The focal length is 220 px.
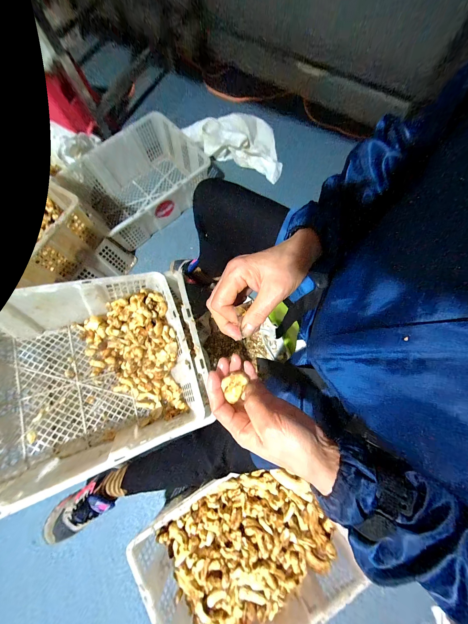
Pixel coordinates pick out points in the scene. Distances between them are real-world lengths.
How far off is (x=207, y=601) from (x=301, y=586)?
23.5cm

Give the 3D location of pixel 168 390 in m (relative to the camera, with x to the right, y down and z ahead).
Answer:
(-0.165, 0.195, 0.546)

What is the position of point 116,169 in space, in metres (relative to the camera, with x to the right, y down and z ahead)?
(-0.484, -0.589, 0.901)

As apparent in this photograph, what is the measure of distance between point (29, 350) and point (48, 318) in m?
0.09

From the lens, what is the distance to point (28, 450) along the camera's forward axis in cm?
44.6

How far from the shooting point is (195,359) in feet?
1.56

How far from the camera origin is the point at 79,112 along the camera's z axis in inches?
32.77

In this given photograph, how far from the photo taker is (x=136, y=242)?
0.86 metres

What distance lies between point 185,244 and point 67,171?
47.7cm

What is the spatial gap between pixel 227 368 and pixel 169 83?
5.416 ft

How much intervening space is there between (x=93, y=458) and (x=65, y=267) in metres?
0.53

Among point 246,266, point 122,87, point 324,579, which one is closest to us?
point 246,266

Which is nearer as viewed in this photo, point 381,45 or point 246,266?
point 246,266

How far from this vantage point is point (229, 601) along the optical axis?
21.26 inches

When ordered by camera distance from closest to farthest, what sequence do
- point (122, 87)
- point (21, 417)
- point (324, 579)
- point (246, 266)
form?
point (246, 266) < point (21, 417) < point (324, 579) < point (122, 87)

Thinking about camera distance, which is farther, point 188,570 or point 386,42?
point 188,570

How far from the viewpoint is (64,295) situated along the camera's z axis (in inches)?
17.76

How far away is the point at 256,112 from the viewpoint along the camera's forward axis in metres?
1.20

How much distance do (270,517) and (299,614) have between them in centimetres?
16.9

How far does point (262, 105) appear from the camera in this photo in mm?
1136

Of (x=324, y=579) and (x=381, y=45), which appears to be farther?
(x=324, y=579)

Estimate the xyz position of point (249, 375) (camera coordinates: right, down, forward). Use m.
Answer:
(0.019, 0.079, 0.269)

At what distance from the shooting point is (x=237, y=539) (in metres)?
0.57
